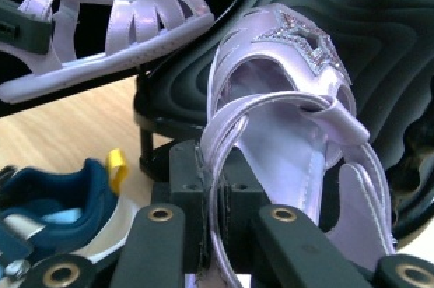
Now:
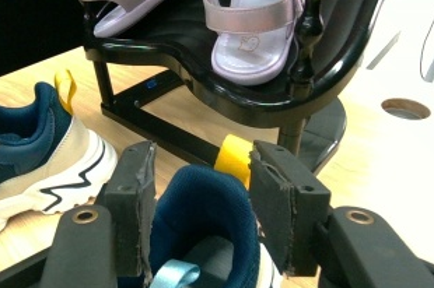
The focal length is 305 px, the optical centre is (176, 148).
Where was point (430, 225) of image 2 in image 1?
out of view
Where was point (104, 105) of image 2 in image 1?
[143, 160]
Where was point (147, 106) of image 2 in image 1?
hidden
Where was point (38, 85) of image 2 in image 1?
[89, 161]
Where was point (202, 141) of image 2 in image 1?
hidden
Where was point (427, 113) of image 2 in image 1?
out of view
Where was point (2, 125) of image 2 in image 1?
[44, 190]
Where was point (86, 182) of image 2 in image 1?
hidden
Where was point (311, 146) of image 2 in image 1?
hidden
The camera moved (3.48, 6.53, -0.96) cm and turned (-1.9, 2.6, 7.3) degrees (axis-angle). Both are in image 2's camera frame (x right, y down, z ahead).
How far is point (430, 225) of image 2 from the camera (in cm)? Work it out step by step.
Same point in image 1: out of view, so can't triangulate
Depth by eye ≈ 23.5 cm
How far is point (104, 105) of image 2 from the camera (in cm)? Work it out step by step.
Same point in image 1: (143, 160)
Lens distortion: small
Corrected for the turn = (143, 160) rotated by (1.9, -2.6, -7.3) degrees = (130, 155)
Parallax in y = 155 - 105 = 50 px
Pixels from centre = 155 - 148 = 7 px
Depth = (focal length · move down - pixels from centre · move ahead) / parallax = (305 · 6.53 - 7 · (-0.96)) / 50 = (1991.65 - (-6.72)) / 50 = 1998.37 / 50 = 40.0 cm
